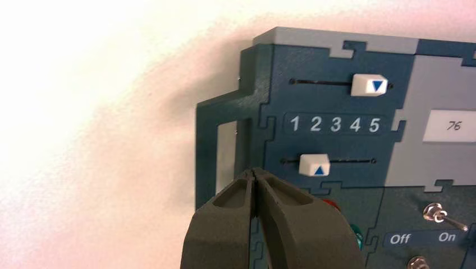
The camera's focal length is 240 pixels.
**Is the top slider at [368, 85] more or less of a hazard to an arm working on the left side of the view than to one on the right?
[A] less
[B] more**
A

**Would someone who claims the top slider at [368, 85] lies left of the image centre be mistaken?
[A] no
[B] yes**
B

